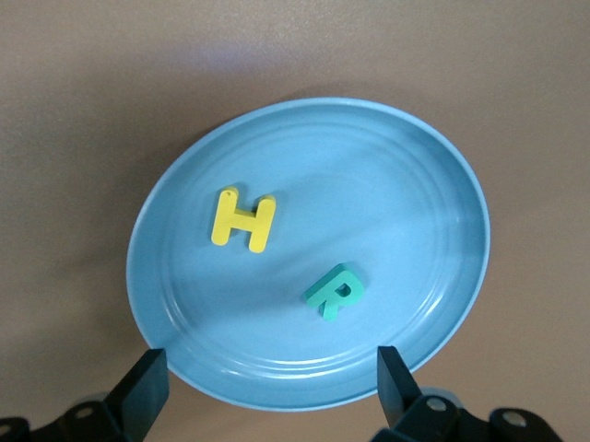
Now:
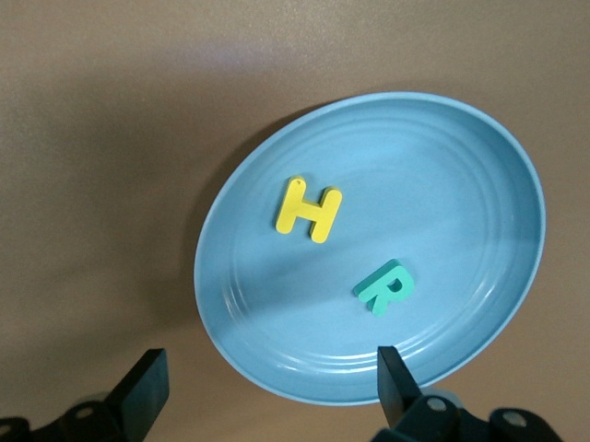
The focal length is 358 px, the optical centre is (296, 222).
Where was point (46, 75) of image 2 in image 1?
out of view
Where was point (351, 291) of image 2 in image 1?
[300, 297]
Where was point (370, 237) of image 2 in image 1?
[314, 243]
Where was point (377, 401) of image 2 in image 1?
[333, 405]
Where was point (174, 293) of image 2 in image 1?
[120, 306]
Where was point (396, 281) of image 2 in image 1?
[345, 286]
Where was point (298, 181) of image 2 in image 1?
[227, 193]
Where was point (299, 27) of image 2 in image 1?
[216, 33]
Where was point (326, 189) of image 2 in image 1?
[260, 198]
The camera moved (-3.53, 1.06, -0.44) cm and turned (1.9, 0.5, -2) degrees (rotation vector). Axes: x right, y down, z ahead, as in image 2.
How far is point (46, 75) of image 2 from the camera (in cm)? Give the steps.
Match in image 1: out of view, so can't triangulate
Depth ≈ 15.7 cm
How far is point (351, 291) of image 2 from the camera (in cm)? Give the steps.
Match in image 1: (300, 297)
Lens distortion: small
Without the rotation = (300, 297) rotated by (-1.9, -0.5, 2) degrees = (294, 310)
Parallax in x = 294 - 351 = -57 px
Pixels from centre = 294 - 296 = -2 px
Depth = (focal length · move right - pixels from centre · move ahead) / parallax = (358 · (-3.53) - (-2) · (-0.44)) / (-57) = (-1263.74 - 0.88) / (-57) = -1264.62 / (-57) = 22.2 cm
